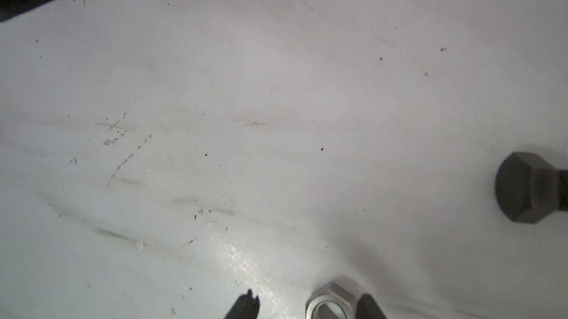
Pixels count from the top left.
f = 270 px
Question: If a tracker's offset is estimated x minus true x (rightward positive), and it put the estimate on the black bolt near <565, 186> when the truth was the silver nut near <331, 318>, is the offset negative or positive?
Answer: positive

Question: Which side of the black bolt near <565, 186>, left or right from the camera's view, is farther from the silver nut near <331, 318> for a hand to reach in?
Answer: right

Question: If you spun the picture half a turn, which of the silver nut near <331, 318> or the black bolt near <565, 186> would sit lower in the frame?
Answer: the black bolt

